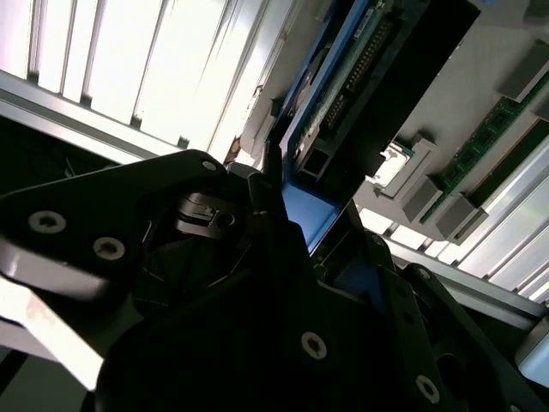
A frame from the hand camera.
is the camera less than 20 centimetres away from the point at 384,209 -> no
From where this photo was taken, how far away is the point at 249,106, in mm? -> 261 millimetres
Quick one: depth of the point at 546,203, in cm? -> 29.6 centimetres
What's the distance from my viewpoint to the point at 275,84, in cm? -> 24.5 centimetres
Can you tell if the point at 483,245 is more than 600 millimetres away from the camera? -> no
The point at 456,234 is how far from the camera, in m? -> 0.283 metres
